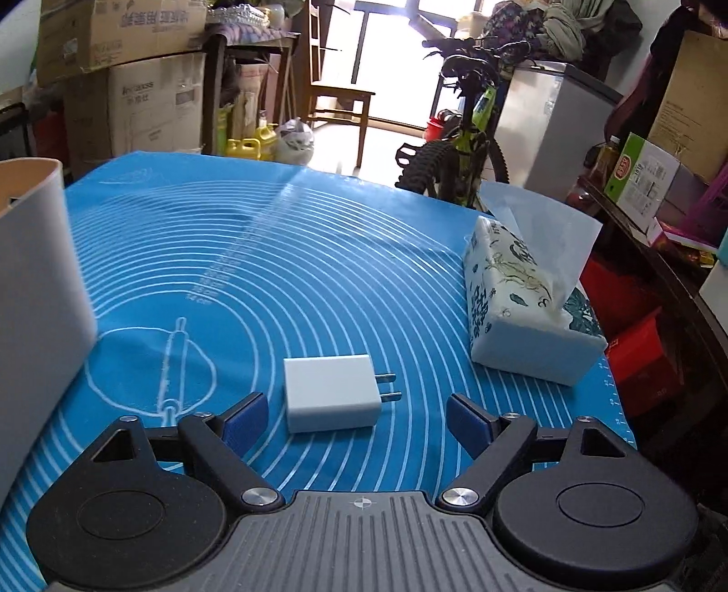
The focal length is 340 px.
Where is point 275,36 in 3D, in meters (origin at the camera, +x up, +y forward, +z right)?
(1.163, 0.996, -0.352)

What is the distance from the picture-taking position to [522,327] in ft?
0.604

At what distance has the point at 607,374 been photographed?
230 millimetres

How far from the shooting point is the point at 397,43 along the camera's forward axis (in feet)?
6.770

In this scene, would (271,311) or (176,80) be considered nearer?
(271,311)

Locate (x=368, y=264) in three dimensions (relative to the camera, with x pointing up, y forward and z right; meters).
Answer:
(0.046, 0.277, 0.006)

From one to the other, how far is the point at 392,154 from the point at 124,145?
1.744 meters

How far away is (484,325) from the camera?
0.647 ft

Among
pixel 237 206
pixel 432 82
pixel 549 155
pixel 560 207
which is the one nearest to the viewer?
pixel 560 207

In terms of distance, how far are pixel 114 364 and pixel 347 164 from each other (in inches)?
70.38

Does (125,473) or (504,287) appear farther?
(504,287)

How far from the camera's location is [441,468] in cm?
16.0

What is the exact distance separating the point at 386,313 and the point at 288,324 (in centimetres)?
6.9

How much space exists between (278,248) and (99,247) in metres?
0.176

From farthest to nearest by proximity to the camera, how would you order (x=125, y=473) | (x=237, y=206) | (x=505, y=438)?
(x=237, y=206)
(x=505, y=438)
(x=125, y=473)

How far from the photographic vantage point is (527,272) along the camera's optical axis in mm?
209

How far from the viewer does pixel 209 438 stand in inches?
3.09

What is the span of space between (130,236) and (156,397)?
18.8 cm

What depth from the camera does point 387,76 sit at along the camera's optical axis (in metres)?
2.279

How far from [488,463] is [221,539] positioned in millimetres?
59

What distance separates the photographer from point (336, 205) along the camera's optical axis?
346mm

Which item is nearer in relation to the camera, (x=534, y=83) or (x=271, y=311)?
(x=271, y=311)

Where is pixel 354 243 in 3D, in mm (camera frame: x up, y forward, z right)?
(69, 296, -6)
